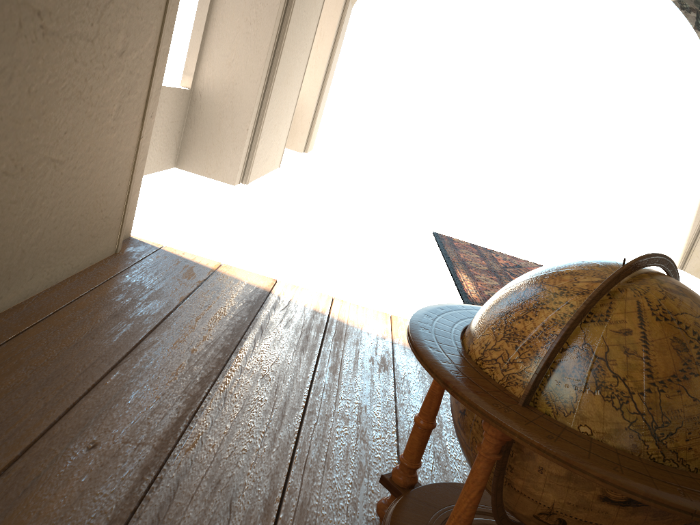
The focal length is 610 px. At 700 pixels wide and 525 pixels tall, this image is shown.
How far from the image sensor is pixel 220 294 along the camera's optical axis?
453 cm

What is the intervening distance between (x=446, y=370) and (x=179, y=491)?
1.30m

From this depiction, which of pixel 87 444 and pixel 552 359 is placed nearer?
pixel 552 359

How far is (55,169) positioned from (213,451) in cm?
187

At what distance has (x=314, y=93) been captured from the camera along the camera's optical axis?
16.1m

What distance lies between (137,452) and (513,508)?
1543 millimetres

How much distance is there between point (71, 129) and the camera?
3.44 m

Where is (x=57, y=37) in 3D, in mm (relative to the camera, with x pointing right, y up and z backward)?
(-1459, 1178, -3018)

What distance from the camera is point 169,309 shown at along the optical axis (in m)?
3.99

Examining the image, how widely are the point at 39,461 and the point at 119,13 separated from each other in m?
2.60

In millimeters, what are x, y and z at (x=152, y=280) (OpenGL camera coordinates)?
(-1427, -43, -4386)

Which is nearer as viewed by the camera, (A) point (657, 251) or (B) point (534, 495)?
(B) point (534, 495)

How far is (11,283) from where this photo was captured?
130 inches

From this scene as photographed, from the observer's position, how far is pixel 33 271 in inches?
138

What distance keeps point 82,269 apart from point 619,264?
3.55 m

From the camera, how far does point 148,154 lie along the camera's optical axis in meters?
7.65

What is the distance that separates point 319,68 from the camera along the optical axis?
15916mm

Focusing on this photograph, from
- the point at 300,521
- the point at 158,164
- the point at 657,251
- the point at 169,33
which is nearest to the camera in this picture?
the point at 300,521

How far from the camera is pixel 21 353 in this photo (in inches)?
117

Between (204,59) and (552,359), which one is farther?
(204,59)

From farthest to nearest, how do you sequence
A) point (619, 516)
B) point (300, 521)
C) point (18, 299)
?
point (18, 299) > point (300, 521) > point (619, 516)

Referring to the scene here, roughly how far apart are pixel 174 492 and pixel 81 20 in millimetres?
2455

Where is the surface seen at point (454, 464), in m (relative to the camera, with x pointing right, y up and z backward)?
(0.55, -1.00, -3.19)
